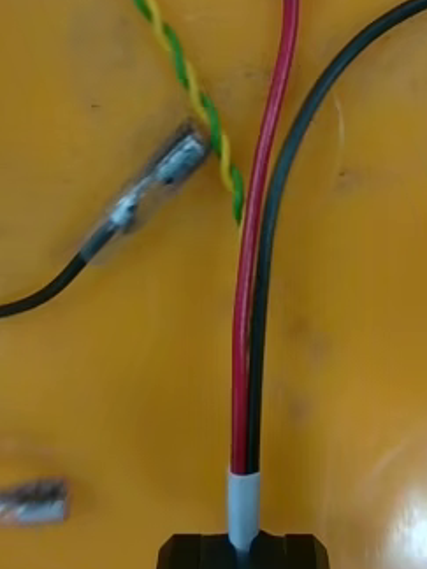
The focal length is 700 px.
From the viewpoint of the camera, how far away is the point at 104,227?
94 mm

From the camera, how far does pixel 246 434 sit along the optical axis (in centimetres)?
10.1

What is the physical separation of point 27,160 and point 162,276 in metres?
0.025

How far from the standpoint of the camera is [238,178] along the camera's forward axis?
9.2 cm

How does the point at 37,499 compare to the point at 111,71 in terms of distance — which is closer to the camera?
the point at 111,71

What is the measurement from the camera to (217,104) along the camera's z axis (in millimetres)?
89

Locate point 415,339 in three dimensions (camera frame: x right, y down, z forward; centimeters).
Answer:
(2.9, 0.8, 9.9)

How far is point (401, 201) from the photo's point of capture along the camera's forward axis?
9.1cm

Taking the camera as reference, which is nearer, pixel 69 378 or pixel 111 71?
pixel 111 71

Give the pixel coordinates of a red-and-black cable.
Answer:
(262,325)

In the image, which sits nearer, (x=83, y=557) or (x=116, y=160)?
(x=116, y=160)

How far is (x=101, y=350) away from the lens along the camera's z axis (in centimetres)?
10.7

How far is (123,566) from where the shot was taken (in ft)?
0.406

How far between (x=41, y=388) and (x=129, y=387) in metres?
0.014

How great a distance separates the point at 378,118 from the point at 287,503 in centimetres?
6.3

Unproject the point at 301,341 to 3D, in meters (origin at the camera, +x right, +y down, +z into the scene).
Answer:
(0.013, 0.008, 0.102)

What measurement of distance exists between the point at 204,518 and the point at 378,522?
1.10 inches

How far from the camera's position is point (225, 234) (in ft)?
0.316
